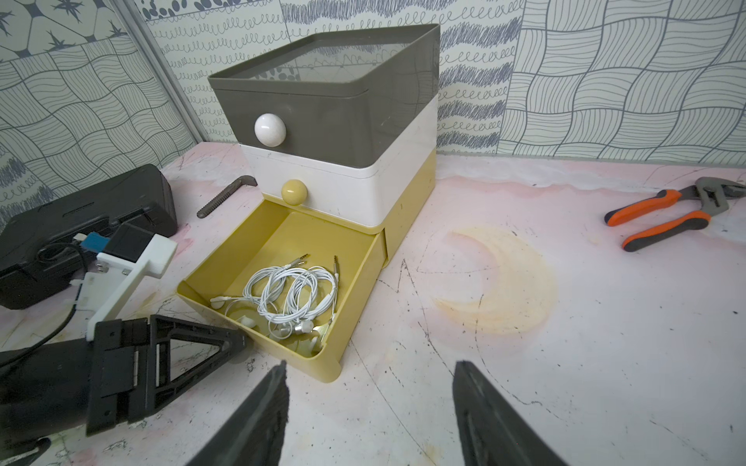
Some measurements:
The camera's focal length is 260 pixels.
the top dark grey tier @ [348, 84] from gripper fingertips:
183 millimetres
the yellowish knob @ [293, 188] from gripper fingertips:
235 millimetres
the white knob @ [270, 131] forward separation from the jaw tips along the gripper's axis:
195 millimetres
in-plane offset from the gripper axis to the white knob @ [270, 131]:
left: 96 millimetres, up: 53 millimetres
